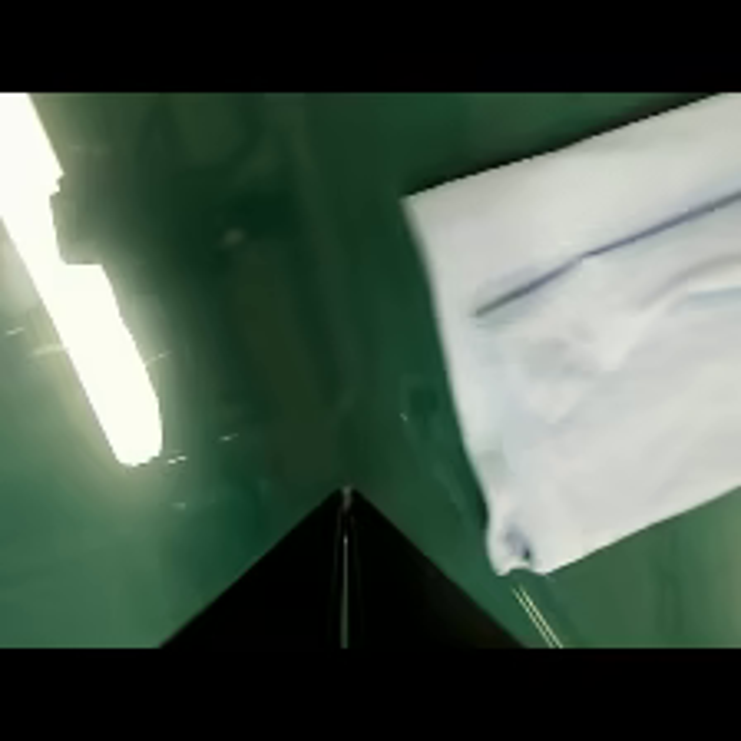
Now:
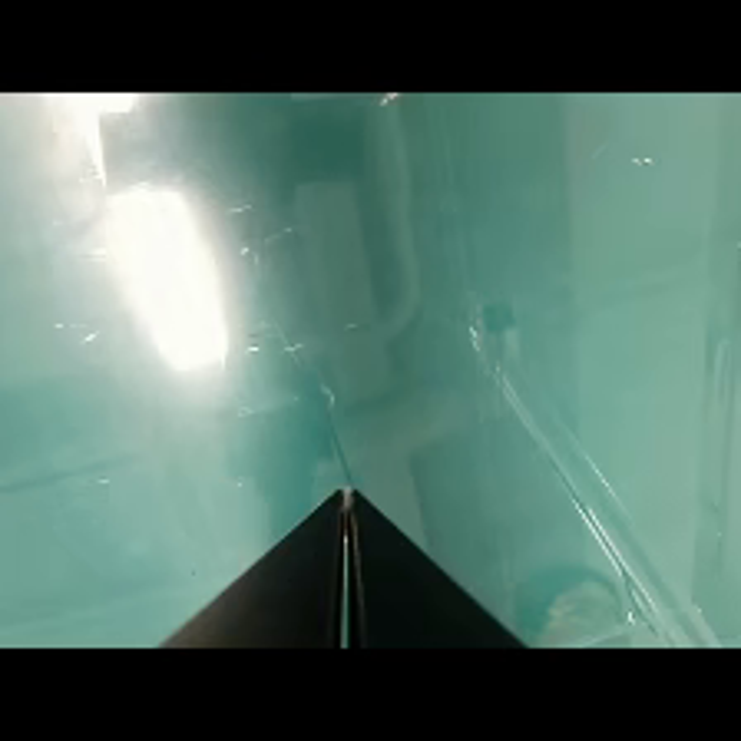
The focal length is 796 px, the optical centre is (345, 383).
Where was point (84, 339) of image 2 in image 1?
out of view
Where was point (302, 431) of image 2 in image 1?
[189, 538]
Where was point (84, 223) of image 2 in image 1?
out of view
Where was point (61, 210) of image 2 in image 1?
out of view
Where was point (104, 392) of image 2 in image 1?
out of view
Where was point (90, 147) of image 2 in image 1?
out of view
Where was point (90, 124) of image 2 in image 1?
out of view
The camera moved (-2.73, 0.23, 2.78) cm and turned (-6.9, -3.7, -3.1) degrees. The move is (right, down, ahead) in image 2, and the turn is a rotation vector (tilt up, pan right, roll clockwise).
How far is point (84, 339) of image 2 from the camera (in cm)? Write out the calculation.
In image 1: out of view, so can't triangulate
Depth ≈ 26.9 cm
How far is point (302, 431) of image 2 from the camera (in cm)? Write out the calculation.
In image 1: (189, 538)
Lens distortion: small
Without the rotation = (189, 538) rotated by (6.9, 3.7, 3.1) degrees = (238, 432)
Parallax in x = 238 − 302 = -64 px
Pixels from centre = 238 − 345 = -107 px
Depth = (focal length × move right − pixels from centre × move ahead) ÷ parallax = (796 × (-2.73) − (-107) × 2.78) ÷ (-64) = (-2173.08 − (-297.46)) ÷ (-64) = -1875.62 ÷ (-64) = 29.3 cm
